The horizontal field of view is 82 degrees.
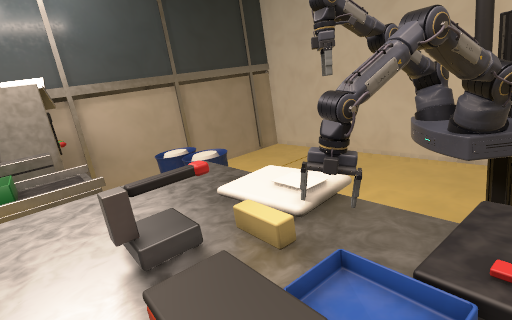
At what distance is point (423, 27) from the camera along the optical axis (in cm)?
67.8

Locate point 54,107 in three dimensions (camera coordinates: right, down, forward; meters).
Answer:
(-2.019, -0.526, 2.965)

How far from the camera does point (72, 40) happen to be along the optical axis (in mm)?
3304

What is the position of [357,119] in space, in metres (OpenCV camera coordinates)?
(1.358, -0.542, 3.960)

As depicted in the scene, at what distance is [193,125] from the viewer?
4.336 m

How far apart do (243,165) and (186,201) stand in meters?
3.370

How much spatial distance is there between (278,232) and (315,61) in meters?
4.050

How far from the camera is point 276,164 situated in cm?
410.5

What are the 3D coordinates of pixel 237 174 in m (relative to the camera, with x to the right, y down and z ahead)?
(-0.071, 0.056, 1.138)

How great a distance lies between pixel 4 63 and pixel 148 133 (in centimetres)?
159.0

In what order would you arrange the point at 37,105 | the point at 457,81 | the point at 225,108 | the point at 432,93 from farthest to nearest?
1. the point at 225,108
2. the point at 457,81
3. the point at 37,105
4. the point at 432,93

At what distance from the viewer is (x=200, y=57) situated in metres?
4.260

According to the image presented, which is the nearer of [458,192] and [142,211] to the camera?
[142,211]

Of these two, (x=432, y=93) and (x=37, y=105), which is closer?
(x=432, y=93)

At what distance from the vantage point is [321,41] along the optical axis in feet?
3.001

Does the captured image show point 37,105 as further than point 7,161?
Yes

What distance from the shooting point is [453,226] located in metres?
0.586

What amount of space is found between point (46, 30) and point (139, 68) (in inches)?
39.09

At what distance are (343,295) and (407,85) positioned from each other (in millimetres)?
3454

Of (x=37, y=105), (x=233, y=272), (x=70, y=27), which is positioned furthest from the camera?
(x=70, y=27)

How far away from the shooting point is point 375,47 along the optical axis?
3.567 ft

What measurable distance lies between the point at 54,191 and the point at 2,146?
3.611ft

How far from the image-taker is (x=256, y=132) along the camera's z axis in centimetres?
506.3
